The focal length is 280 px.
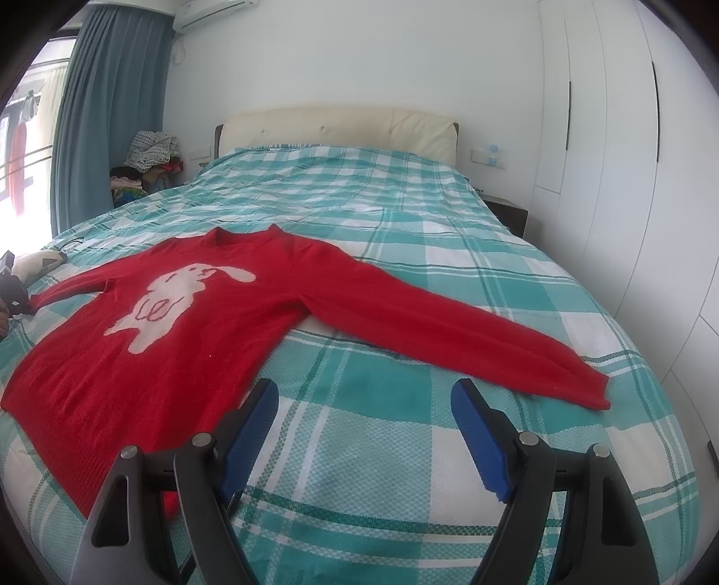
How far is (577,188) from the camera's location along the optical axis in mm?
1060

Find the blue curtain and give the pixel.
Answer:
[108, 113]

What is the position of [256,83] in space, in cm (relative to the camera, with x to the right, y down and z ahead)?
(-79.3, -167.4, 142.9)

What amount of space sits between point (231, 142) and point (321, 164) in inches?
33.31

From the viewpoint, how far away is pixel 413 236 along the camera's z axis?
0.51 meters

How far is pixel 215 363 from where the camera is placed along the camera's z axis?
20.5cm

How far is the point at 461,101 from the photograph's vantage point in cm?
137.0

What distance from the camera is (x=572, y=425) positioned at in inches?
6.52

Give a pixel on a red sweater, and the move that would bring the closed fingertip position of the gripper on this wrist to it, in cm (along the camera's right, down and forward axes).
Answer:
(198,315), offset (-17.8, -2.9, 13.0)

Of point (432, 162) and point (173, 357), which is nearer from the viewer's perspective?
point (173, 357)

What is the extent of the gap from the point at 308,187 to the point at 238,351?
1.06 m

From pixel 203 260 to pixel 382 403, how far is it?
1.208 ft

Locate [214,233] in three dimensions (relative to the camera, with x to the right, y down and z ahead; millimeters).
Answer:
(-288, -146, 467)

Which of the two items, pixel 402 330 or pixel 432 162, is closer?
pixel 402 330

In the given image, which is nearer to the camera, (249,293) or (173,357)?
(173,357)

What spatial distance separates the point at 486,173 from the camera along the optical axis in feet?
5.26

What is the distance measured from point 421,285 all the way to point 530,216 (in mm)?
1849

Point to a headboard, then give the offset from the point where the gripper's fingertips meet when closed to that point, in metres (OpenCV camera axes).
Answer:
[342,131], offset (-0.132, -1.113, 1.302)

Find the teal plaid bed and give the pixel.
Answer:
[382,450]

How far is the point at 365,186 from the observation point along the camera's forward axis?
44.88 inches

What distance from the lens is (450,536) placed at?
109mm
